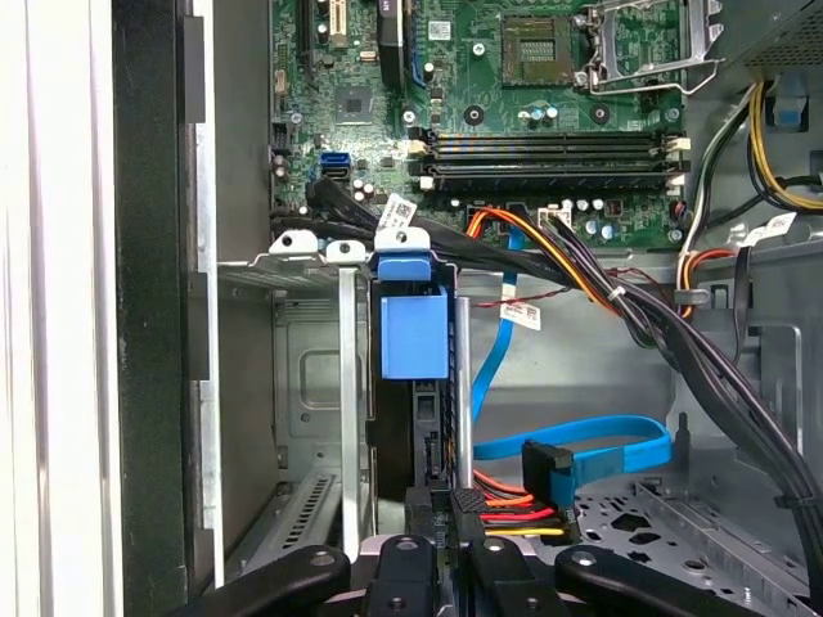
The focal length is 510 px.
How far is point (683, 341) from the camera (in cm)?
22.4
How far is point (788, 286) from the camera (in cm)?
22.4
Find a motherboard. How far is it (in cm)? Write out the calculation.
Location: (455, 106)
Edge pixels: (271, 124), (682, 124)
Size in the image = 682 − 271 = 411 px
Physical size ≈ 24.4 cm
Depth = focal length × physical size / size in the image = 510 × 24.4 / 411 = 30.3 cm
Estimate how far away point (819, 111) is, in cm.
31.3
